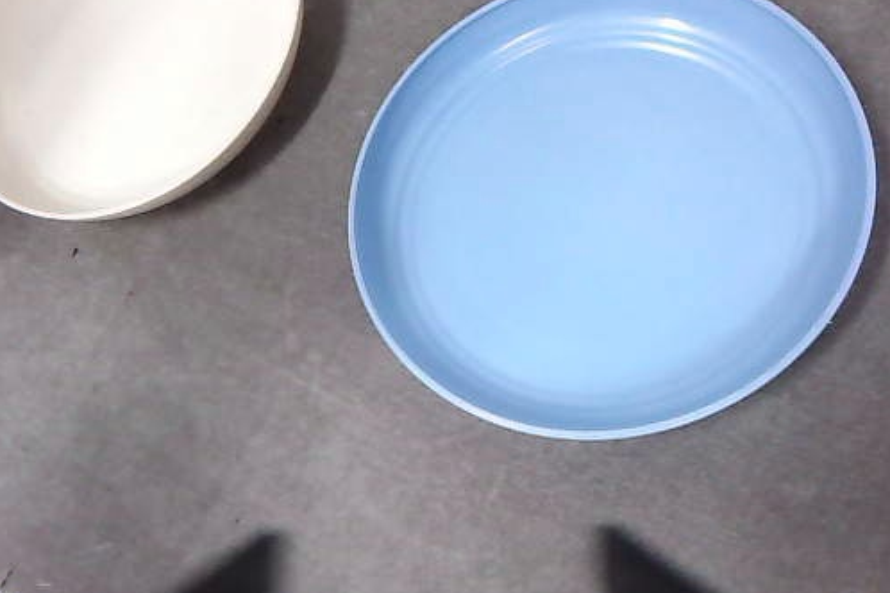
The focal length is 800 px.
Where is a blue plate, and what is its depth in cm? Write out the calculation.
Position in the image: (615, 197)
Endpoints: (349, 203), (876, 203)
Apparent size = 876 - 349 = 527 px
Actual size: about 20.0 cm
Distance from the camera = focal length * actual size / apparent size = 800 * 20.0 / 527 = 30.4 cm
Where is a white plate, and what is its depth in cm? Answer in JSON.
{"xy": [124, 68], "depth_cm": 41.6}
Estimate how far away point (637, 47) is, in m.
0.348
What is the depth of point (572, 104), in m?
0.350
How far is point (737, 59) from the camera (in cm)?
33.0
